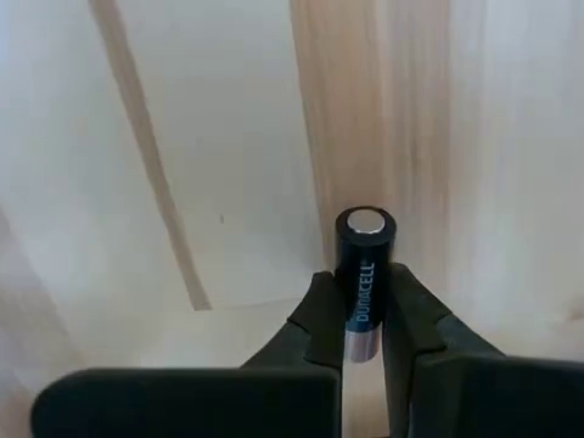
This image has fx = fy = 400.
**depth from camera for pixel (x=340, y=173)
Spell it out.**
ten centimetres

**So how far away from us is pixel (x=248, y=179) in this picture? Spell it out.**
eleven centimetres

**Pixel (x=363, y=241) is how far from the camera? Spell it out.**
nine centimetres

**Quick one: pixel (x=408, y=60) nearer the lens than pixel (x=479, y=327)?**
yep

